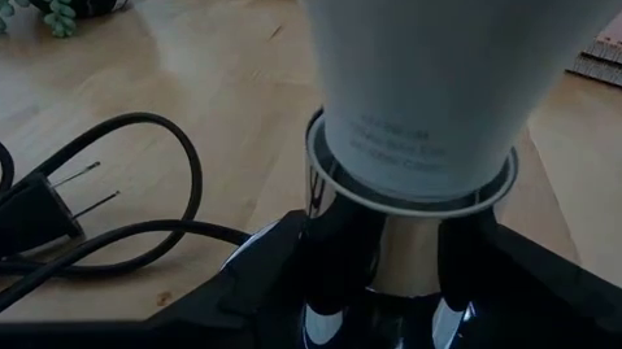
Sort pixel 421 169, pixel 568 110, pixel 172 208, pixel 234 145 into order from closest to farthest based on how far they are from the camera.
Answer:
pixel 421 169 < pixel 172 208 < pixel 234 145 < pixel 568 110

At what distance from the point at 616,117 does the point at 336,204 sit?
243mm

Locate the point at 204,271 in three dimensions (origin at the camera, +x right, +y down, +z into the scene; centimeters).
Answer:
(-3.7, 3.4, 15.3)

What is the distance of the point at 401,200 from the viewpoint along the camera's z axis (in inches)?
3.00

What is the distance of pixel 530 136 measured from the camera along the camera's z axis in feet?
0.72

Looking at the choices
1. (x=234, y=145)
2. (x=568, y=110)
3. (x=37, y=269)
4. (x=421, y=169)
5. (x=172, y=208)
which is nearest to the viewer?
(x=421, y=169)

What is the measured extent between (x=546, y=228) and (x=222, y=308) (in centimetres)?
15.4

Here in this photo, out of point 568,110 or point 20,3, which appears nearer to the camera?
point 568,110

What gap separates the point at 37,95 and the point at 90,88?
2.6 cm

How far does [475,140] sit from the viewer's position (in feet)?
0.21

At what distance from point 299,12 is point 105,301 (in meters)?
0.29

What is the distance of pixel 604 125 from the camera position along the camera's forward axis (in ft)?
0.76

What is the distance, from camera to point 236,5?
36.4 cm

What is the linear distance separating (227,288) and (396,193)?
0.108ft

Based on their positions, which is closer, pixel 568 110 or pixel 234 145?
pixel 234 145

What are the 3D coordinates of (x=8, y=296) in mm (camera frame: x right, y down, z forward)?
(-87, 35, 130)

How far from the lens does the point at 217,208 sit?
0.579 feet

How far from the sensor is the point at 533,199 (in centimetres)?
18.2

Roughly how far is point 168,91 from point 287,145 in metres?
0.09

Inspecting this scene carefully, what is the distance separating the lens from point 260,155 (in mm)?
205

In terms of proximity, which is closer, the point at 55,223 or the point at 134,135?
the point at 55,223

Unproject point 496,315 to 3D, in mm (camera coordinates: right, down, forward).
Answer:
(37, 29, 82)

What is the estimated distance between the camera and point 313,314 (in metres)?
0.10
